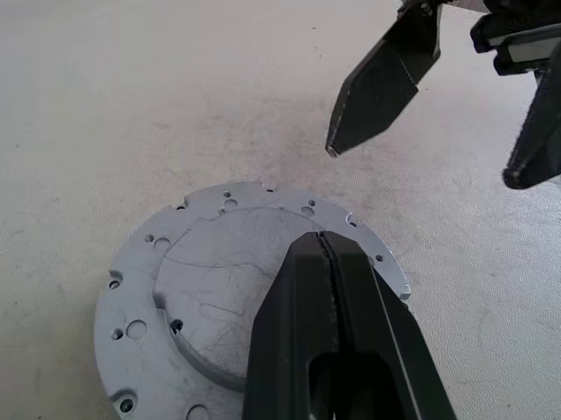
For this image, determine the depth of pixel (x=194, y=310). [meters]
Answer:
Depth: 0.092 m.
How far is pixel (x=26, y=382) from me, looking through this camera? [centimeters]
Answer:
It's about 11.3 cm away.
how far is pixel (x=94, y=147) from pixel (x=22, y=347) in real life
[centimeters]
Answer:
Straight line: 11.3 cm.
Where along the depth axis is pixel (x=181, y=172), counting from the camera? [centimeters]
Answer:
Looks like 19.1 cm.
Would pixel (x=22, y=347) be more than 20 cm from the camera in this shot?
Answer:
no
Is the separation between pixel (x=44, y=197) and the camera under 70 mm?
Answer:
no
